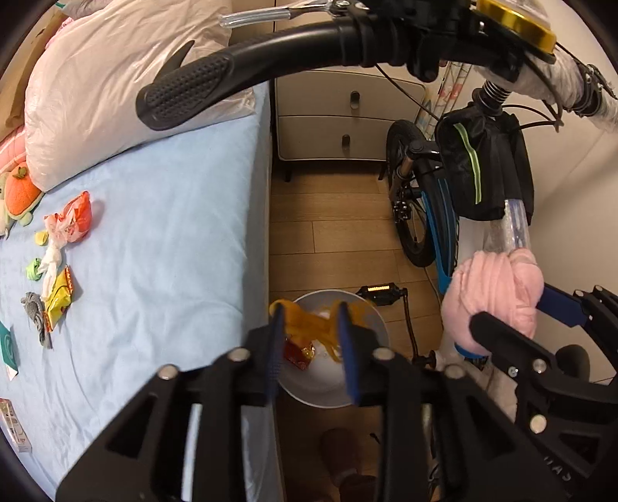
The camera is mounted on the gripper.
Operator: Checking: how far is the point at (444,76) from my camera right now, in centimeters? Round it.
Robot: approx. 47 centimeters
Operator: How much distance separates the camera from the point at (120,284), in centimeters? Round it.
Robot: approx. 21 centimeters
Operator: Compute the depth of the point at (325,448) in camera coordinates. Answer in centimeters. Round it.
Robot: approx. 51 centimeters
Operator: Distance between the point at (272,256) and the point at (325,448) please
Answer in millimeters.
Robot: approx. 636 millimeters
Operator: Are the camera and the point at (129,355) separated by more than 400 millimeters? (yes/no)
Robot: no
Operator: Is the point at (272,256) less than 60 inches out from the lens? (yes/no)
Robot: yes
